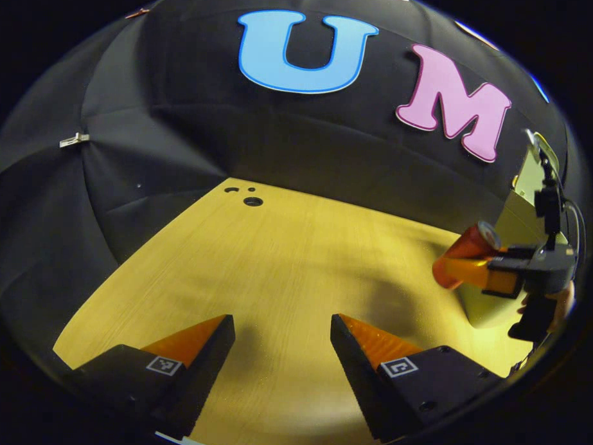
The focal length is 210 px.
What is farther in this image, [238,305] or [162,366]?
[238,305]

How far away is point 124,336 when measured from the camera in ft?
0.535

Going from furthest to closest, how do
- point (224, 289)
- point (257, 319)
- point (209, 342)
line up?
point (224, 289) > point (257, 319) > point (209, 342)

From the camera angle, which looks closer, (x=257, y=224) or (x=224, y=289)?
(x=224, y=289)

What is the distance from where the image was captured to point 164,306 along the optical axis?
23.4 cm

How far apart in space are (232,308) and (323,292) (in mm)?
155

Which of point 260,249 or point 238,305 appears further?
point 260,249

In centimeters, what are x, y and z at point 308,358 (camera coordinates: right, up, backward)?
(2.0, -20.5, -21.9)

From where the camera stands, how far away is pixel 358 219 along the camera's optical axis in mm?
589

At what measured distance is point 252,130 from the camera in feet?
1.643

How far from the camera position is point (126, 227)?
0.510 m

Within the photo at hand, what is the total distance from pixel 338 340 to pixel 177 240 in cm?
37.0

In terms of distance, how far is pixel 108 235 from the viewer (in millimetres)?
448

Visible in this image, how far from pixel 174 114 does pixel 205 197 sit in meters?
0.316

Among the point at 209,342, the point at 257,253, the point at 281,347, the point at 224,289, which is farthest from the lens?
the point at 257,253

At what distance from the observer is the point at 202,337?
0.099 meters

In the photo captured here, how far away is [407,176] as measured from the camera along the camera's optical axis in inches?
20.28

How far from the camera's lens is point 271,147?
1.761 ft

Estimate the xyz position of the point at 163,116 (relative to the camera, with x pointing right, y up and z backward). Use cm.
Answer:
(-39.3, 37.5, -44.9)

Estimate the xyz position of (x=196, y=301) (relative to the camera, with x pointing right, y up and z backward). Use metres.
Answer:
(-0.147, -0.134, -0.261)

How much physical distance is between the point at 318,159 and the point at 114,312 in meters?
0.599

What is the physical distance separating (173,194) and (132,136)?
0.273 metres

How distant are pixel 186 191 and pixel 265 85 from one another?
0.459 meters
